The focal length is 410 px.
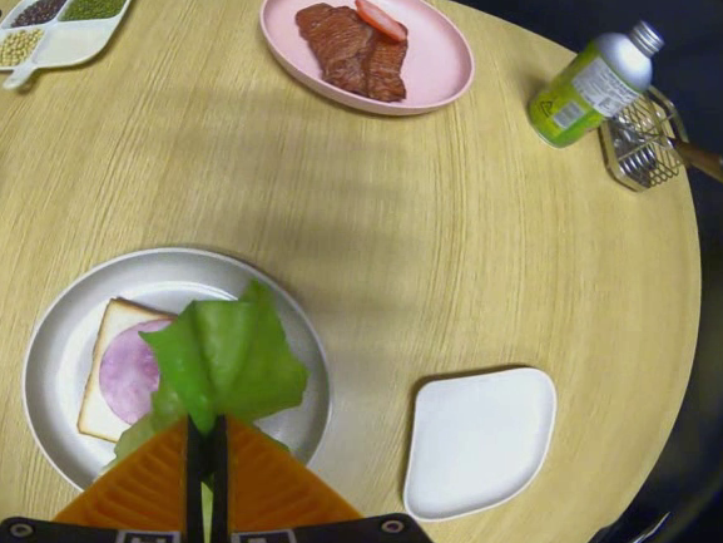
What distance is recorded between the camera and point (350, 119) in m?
0.331

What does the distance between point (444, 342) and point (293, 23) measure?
36.0cm

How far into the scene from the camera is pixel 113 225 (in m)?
0.260

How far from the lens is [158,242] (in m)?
0.267

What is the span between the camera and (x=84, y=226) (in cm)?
25.3

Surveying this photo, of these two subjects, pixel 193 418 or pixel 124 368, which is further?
pixel 124 368

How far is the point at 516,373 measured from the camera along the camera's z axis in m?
0.318

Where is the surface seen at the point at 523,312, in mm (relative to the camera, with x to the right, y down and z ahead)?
(143, 40, 335)

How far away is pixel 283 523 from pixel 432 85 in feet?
1.298

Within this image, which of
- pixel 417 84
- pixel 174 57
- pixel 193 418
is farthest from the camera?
pixel 417 84

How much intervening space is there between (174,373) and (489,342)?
25.6 centimetres

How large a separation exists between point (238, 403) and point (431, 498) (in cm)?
23.6

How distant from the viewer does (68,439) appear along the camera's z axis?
0.209 meters

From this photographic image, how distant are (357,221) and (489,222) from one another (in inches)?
4.73

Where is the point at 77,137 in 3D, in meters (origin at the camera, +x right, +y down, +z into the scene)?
(-0.226, -0.132, 0.263)

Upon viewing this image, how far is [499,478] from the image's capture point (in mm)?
304

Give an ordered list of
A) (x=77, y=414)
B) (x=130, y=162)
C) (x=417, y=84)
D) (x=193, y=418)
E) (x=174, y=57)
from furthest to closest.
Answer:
(x=417, y=84) → (x=174, y=57) → (x=130, y=162) → (x=77, y=414) → (x=193, y=418)

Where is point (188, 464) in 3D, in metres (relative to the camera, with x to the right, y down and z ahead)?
(-0.045, 0.066, 0.100)

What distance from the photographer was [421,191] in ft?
1.089

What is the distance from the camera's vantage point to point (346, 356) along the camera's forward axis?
288mm

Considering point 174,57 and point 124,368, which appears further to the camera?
point 174,57

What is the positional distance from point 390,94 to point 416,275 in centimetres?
17.2

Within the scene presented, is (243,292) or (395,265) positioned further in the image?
(395,265)
